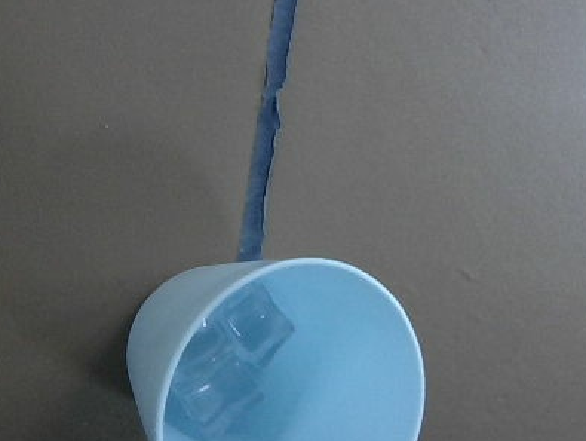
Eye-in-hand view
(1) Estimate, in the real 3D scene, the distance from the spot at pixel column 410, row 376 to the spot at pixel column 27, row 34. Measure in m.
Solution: 0.160 metres
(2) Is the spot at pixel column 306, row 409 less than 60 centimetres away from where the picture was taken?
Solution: Yes
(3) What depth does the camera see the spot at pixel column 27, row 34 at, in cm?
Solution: 22.2 centimetres
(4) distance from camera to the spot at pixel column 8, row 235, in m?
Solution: 0.223 metres
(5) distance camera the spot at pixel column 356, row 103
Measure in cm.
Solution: 27.7 centimetres
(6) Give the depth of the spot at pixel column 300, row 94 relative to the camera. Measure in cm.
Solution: 26.5 centimetres
